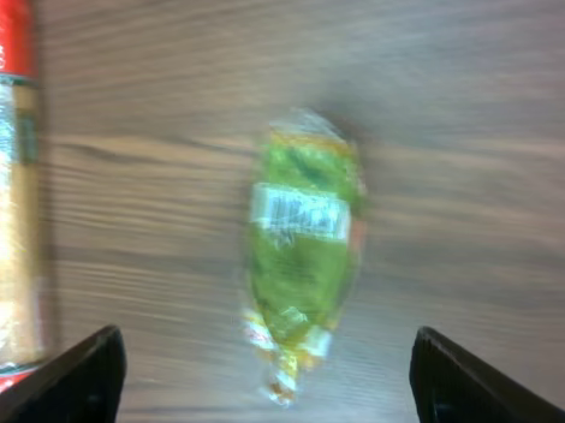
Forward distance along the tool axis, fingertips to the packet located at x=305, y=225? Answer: 3.4 inches
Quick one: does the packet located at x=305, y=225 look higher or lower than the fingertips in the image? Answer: higher
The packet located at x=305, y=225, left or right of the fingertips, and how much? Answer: 0.7 inches to the right
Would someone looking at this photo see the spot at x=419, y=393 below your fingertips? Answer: yes
